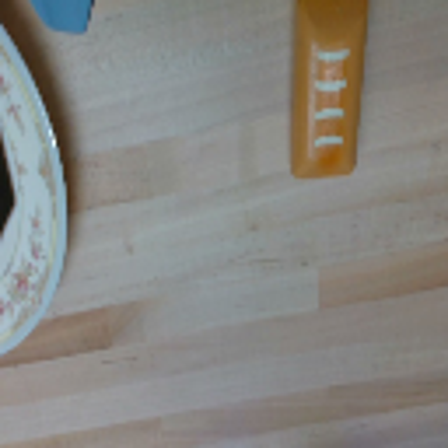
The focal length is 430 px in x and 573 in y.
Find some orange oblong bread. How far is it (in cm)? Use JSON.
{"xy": [330, 36], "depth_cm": 28.8}
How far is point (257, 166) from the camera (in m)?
0.348
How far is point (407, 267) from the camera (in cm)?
38.3
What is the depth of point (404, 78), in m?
0.324
